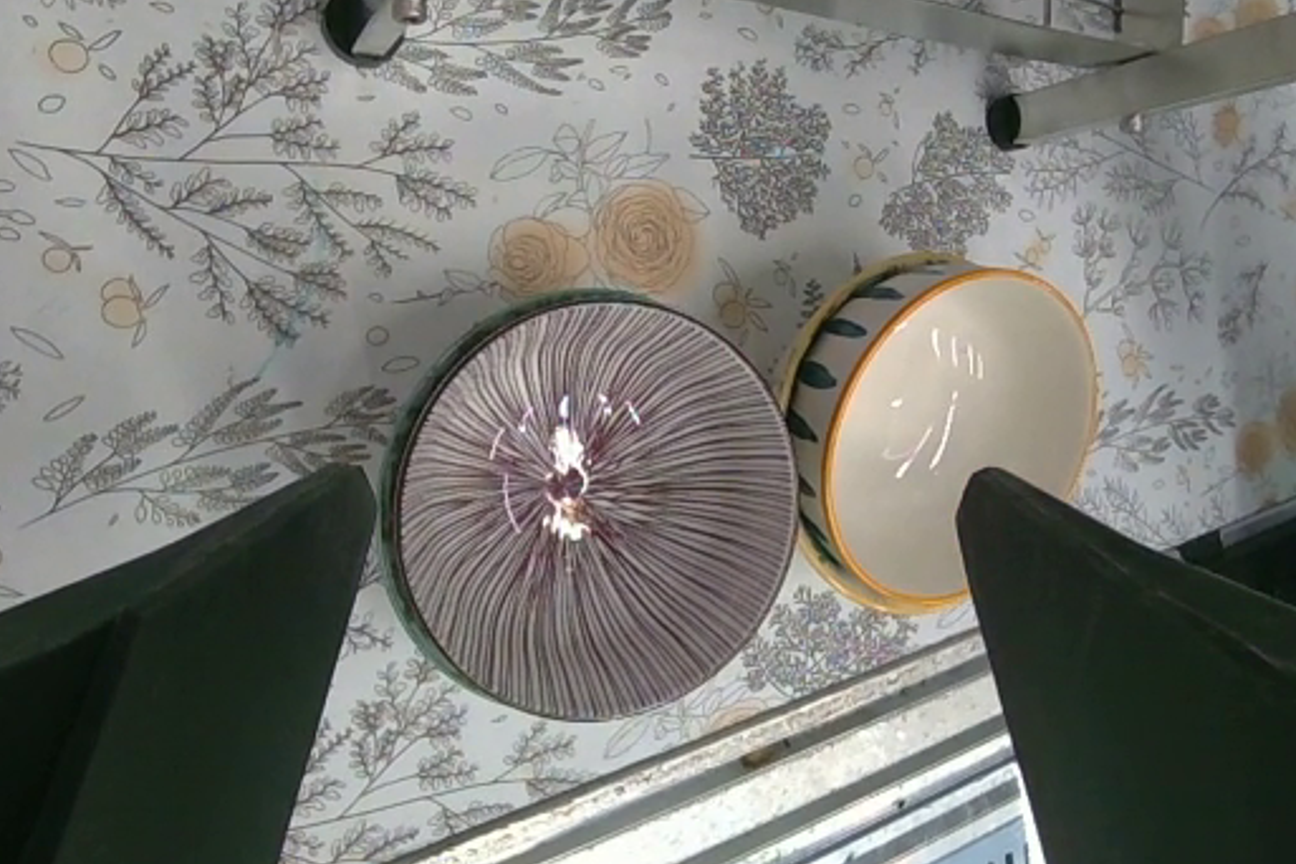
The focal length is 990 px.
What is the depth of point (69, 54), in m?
0.261
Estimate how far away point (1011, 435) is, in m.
0.349
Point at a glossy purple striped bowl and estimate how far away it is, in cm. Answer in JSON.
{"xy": [592, 481], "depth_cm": 30.6}
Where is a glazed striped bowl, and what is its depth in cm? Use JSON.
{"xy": [941, 372], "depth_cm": 34.4}
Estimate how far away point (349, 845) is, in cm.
30.1
